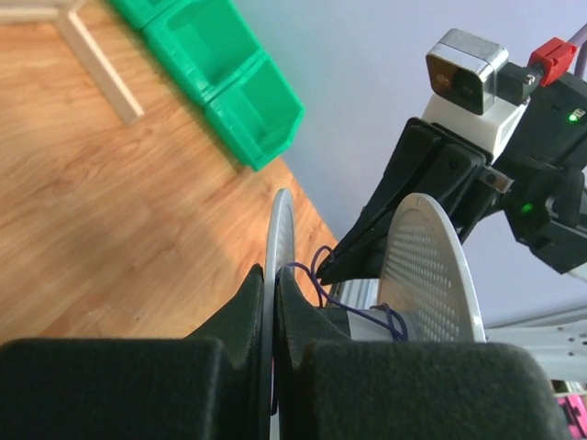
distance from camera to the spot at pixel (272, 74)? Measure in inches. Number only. 26.4
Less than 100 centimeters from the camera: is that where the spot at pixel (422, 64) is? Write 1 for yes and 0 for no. 1
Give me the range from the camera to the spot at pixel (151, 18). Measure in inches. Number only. 19.5
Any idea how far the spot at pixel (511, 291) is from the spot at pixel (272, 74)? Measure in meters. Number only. 0.629
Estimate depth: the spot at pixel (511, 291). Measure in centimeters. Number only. 81.5
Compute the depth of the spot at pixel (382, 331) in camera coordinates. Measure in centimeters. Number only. 18.0
